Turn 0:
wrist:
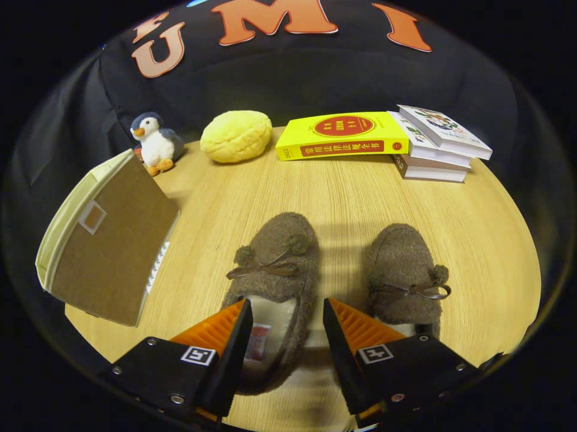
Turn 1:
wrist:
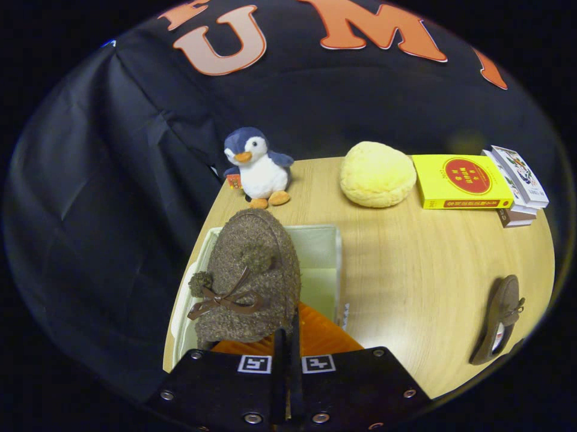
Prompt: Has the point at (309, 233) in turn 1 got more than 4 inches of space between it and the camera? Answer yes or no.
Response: Yes.

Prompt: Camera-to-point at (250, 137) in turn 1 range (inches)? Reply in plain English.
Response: 16 inches or so.

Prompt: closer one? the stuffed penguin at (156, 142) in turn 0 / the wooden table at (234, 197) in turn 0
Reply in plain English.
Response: That's the wooden table.

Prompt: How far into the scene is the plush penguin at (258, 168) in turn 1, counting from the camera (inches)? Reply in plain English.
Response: It's about 18 inches away.

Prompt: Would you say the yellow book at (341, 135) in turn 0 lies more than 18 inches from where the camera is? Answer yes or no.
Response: No.

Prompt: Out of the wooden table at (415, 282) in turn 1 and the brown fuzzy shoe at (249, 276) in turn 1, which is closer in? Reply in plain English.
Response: The brown fuzzy shoe is the nearer one.

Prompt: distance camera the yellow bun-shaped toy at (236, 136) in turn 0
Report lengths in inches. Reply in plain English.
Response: About 14 inches.

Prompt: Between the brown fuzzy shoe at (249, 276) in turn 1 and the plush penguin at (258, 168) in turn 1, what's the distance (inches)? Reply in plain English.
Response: Best guess: 15 inches.

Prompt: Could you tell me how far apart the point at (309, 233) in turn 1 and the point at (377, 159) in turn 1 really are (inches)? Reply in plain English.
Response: I'd say 10 inches.

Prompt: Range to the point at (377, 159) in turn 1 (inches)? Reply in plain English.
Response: About 14 inches from the camera.

